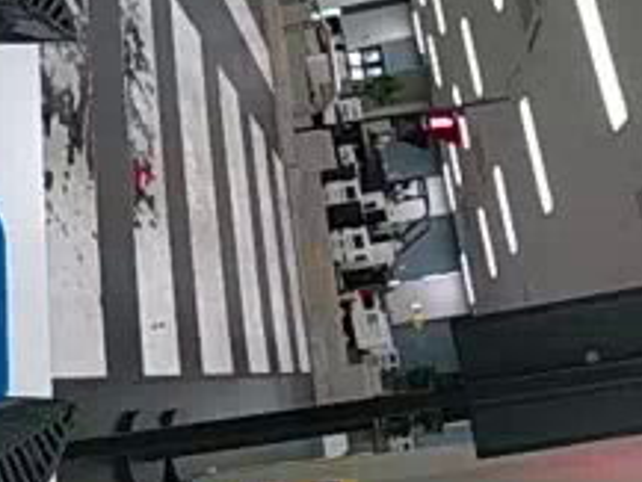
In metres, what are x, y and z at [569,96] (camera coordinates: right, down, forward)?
(2.079, -1.218, 5.364)

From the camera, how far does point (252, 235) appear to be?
4852 millimetres

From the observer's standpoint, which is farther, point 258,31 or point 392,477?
point 258,31

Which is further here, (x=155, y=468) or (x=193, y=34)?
(x=193, y=34)

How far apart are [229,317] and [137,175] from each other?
1.369m

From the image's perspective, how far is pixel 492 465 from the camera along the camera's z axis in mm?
2167

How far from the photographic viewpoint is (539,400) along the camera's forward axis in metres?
1.532

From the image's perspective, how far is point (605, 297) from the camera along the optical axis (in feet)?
5.355

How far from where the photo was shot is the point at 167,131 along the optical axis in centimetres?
325.3

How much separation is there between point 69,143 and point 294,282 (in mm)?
4267

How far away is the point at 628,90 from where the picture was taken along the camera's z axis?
4.155m

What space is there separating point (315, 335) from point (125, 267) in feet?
15.129

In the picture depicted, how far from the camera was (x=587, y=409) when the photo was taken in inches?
60.70

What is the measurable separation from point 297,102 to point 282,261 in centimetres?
240.3

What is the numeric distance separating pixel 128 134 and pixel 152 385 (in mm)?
1078

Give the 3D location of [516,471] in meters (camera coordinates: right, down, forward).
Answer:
(0.639, 0.756, 2.142)

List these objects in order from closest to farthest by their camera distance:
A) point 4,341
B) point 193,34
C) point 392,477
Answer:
point 4,341 < point 392,477 < point 193,34

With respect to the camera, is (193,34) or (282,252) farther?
(282,252)

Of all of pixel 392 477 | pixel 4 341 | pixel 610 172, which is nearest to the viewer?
pixel 4 341

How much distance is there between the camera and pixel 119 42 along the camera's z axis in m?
2.831

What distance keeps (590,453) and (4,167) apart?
2.151 metres

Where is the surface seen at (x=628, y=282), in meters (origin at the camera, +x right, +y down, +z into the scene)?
(2.261, 0.302, 4.769)

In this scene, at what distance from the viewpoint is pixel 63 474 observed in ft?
6.216
